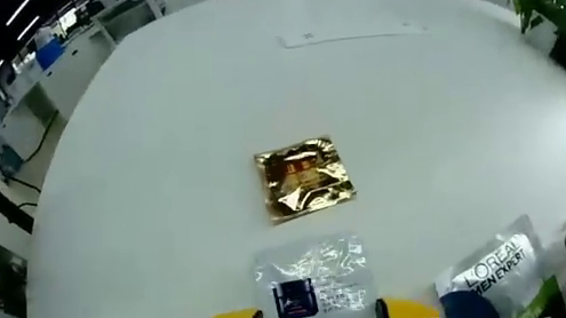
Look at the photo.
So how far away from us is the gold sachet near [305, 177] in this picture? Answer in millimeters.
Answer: 179 mm from the camera.
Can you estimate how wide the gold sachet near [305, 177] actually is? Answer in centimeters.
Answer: Somewhere near 6.1 cm.
